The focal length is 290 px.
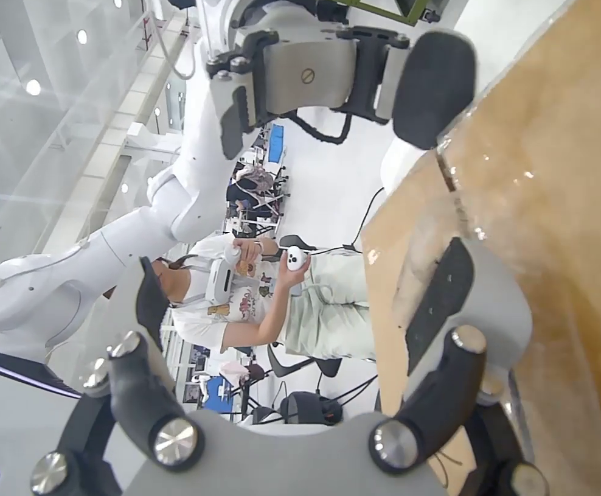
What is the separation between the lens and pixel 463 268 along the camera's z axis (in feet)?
0.287

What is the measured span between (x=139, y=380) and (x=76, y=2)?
616.3cm

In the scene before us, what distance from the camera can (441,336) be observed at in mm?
75

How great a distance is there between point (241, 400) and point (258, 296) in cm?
322.4

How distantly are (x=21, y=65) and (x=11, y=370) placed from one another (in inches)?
201.31

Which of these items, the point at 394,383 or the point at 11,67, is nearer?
the point at 394,383

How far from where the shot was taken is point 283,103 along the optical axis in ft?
0.558

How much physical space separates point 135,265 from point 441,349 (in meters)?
0.102

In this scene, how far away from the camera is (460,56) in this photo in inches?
5.13

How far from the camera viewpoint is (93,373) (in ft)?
0.239

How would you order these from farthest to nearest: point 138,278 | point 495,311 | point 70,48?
1. point 70,48
2. point 138,278
3. point 495,311

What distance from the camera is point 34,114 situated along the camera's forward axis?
3752 mm

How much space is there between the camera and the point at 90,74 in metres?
4.481

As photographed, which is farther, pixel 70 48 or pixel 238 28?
pixel 70 48

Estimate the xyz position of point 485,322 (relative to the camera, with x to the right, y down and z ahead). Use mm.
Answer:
(48, 20, 75)

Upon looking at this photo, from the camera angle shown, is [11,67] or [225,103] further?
[11,67]

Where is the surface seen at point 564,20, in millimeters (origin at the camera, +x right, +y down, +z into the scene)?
(100, -86, 97)

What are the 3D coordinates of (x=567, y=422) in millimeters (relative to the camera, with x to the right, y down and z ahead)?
(86, 57, 87)

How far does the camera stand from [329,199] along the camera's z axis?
2558mm

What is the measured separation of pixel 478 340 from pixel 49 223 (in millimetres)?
5822

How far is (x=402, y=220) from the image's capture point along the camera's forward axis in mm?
206

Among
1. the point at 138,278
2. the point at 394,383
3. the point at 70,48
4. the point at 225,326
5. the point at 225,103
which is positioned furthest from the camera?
the point at 70,48

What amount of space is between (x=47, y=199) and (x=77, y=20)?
2.723 meters
